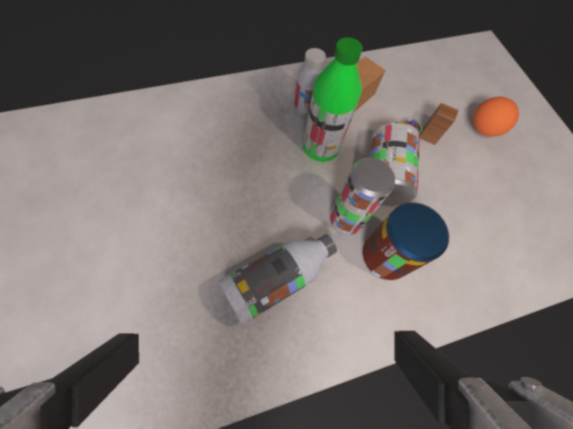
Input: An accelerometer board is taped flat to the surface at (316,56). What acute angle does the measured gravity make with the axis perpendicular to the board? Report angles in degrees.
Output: 0
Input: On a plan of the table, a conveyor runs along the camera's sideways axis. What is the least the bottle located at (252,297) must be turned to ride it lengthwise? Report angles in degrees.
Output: 32
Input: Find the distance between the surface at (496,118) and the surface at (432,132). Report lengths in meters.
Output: 0.101
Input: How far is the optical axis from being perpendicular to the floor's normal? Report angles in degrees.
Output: 66
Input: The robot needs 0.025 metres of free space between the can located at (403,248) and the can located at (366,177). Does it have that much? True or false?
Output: false
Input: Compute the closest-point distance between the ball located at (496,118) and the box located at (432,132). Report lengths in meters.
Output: 0.056
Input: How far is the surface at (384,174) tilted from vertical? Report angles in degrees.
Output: 90
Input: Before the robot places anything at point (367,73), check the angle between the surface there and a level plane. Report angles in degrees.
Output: 0
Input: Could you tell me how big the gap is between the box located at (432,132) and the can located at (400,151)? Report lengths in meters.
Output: 0.044
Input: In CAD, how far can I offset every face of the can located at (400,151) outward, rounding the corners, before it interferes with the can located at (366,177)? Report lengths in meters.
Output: 0.015
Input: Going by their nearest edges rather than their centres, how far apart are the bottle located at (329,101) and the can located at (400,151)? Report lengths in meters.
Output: 0.043
